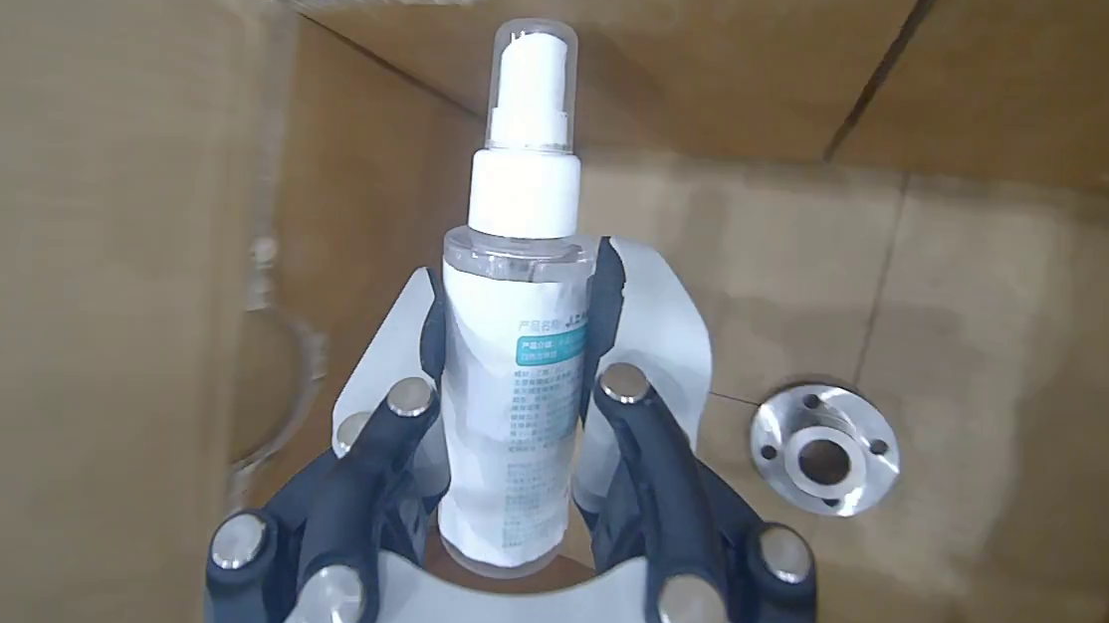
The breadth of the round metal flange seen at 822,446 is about 57 millimetres.
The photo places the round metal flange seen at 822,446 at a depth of 189 millimetres.
